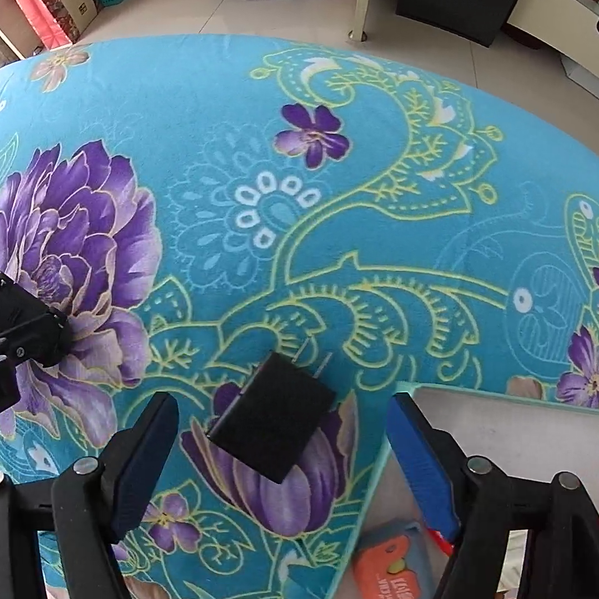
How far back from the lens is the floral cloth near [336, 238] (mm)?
It's roughly 174 mm from the lens.
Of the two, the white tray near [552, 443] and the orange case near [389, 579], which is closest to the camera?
That's the orange case.
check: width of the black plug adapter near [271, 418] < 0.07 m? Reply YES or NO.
YES
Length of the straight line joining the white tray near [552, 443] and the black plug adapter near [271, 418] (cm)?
They're about 18.0 cm apart.
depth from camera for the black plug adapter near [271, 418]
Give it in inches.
5.7 in.
